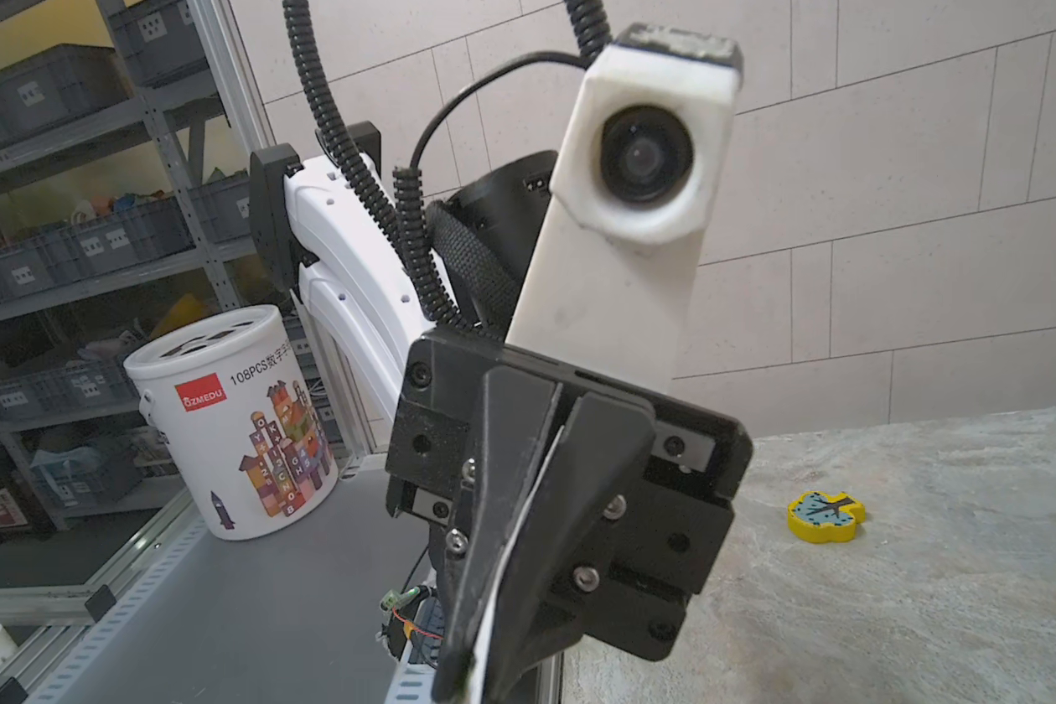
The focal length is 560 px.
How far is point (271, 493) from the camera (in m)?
0.676
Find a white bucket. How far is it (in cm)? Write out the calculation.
Position in the image: (216, 379)
Edges: (195, 323), (274, 530)
Apparent span = √((274 - 195)² + (530 - 323)²) = 222 px
Physical span ≈ 26.7 cm
Depth = focal length × physical span / apparent span = 560 × 26.7 / 222 = 67.4 cm
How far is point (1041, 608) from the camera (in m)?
0.370
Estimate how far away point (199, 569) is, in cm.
67.0
